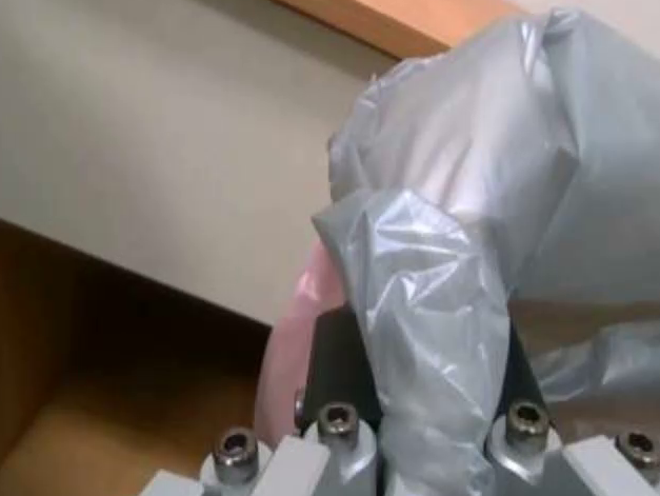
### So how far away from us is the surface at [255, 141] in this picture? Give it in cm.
The camera is 28.7 cm from the surface at [255, 141].

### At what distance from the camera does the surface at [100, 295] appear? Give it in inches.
It's 23.1 in away.

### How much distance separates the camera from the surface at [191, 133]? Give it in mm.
289 mm, roughly.

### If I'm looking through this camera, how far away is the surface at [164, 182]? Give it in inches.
Maybe 11.9 in.

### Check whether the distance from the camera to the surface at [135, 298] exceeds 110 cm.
No.

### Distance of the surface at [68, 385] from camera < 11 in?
No.

